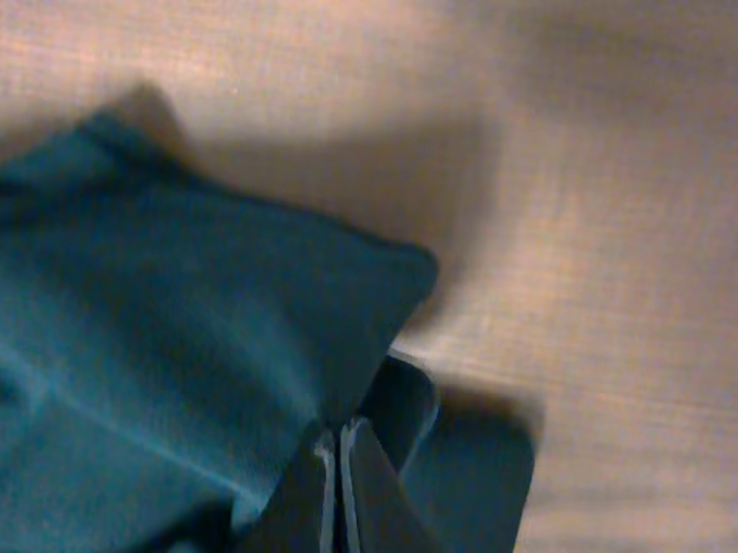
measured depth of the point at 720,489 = 21.7 cm
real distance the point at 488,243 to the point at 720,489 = 14.3 cm
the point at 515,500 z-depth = 21.3 cm
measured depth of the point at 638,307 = 20.2 cm
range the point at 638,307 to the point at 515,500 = 9.3 cm
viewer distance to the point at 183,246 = 19.8 cm
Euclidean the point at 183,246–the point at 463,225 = 11.2 cm
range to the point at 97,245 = 19.8 cm
